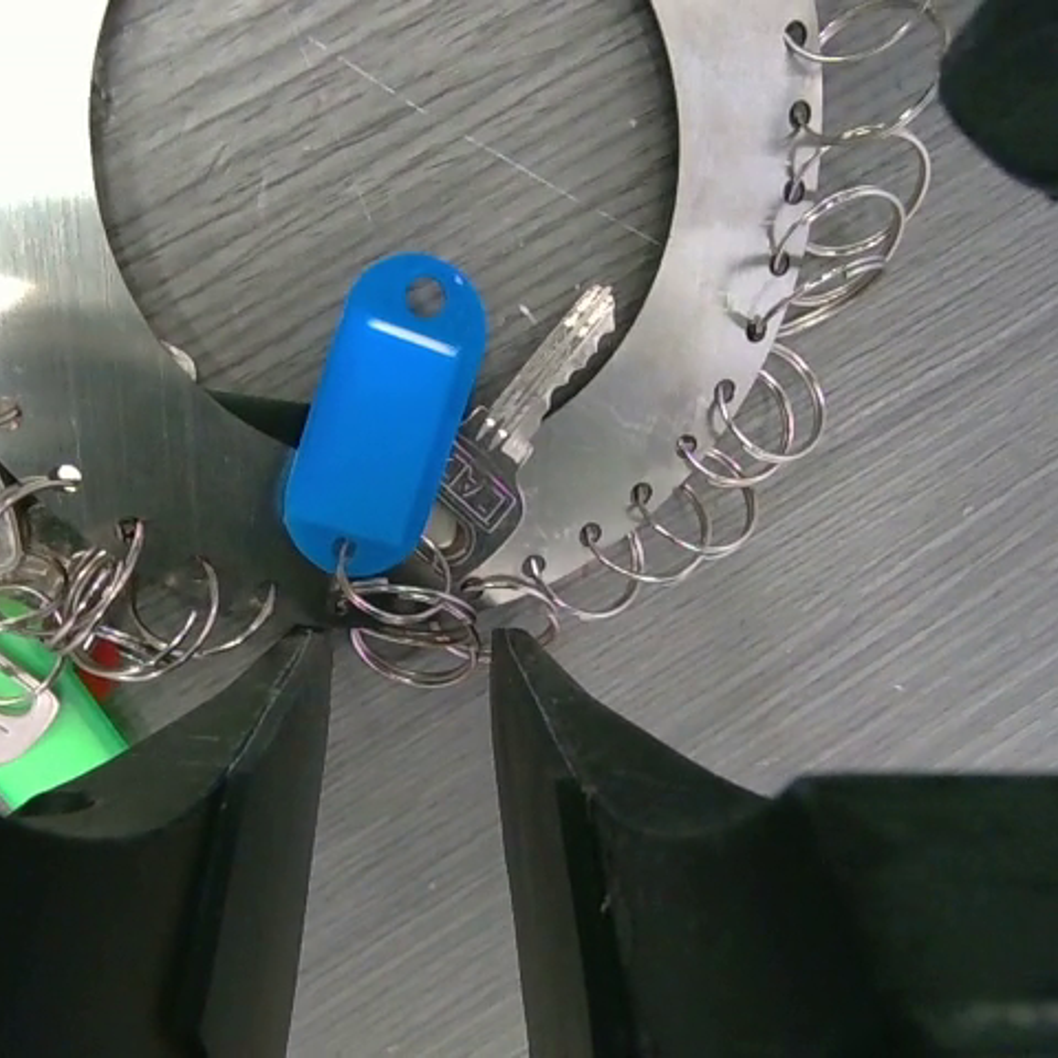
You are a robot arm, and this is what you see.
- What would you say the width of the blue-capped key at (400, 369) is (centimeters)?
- About 2.1 cm across.
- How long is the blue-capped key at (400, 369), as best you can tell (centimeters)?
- Around 4.9 cm, longest side.
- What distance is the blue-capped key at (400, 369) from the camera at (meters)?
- 0.124 m.
